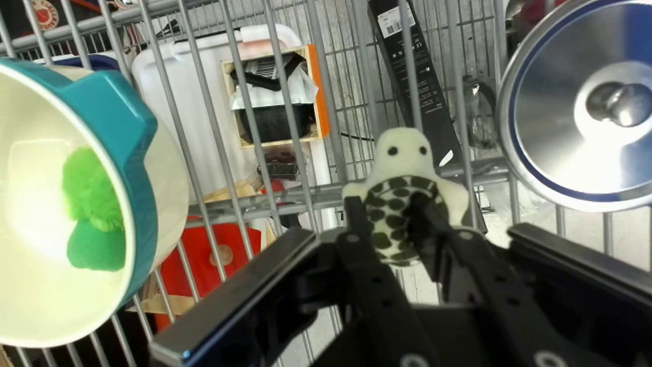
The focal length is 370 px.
[request] Tell me how far it is between the animal plush toy located at (404, 152) and the metal lid located at (605, 148). Answer in m.
[reply] 0.098 m
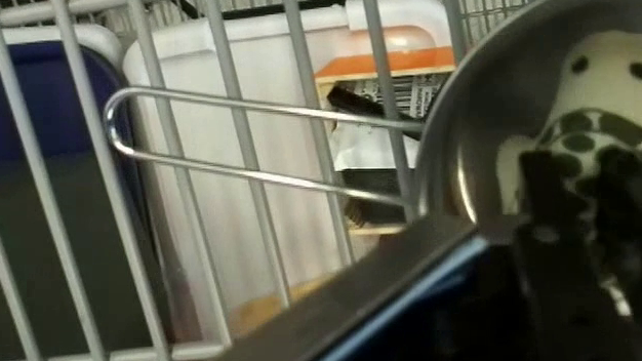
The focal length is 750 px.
[request] Tell me how far it is between the spot at (482, 135) and the animal plush toy located at (617, 74). Answer in m.
[reply] 0.037 m
